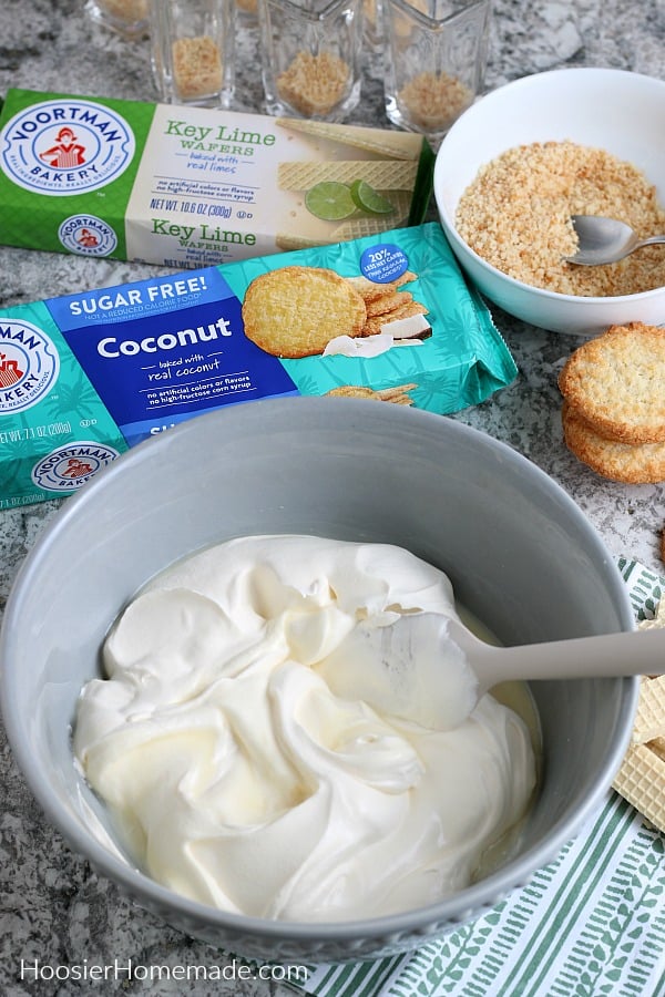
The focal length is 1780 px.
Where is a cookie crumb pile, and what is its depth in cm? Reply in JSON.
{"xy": [314, 82], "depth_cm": 97.0}
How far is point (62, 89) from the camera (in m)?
1.007
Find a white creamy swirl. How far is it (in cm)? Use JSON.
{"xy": [294, 735], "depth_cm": 70.4}
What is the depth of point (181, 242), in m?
0.925
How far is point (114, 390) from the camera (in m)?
0.853
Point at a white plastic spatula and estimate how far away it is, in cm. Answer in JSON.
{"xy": [469, 666], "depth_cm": 71.6}
